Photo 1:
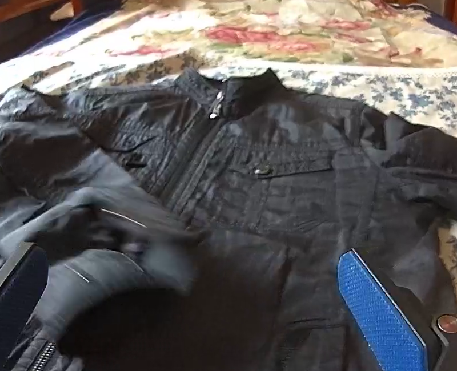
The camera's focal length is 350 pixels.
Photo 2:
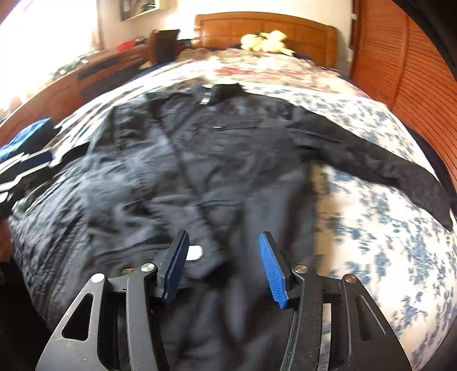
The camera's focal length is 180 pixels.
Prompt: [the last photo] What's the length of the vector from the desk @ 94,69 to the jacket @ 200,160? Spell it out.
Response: one hundred fifty centimetres

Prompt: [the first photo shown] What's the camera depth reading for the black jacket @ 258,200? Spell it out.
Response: thirty-three centimetres

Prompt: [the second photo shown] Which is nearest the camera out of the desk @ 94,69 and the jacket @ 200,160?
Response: the jacket

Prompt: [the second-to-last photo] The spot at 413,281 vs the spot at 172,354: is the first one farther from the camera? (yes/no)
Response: yes

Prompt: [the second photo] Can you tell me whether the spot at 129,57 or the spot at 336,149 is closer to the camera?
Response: the spot at 336,149

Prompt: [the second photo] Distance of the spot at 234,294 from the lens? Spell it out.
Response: thirteen centimetres

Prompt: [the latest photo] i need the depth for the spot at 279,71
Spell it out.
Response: eighty-four centimetres

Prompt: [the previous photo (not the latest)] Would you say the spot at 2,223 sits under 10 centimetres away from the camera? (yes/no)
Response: no

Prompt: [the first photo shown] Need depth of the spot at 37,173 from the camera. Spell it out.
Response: thirty-two centimetres

